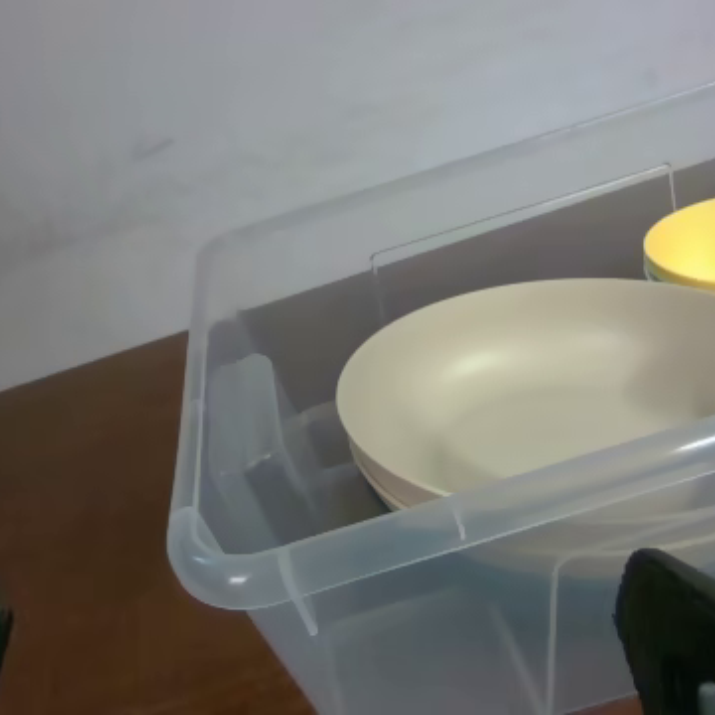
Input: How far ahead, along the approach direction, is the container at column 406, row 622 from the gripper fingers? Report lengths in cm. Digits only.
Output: 6.1
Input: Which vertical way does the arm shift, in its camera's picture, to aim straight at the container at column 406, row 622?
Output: down
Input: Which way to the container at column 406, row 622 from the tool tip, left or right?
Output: right
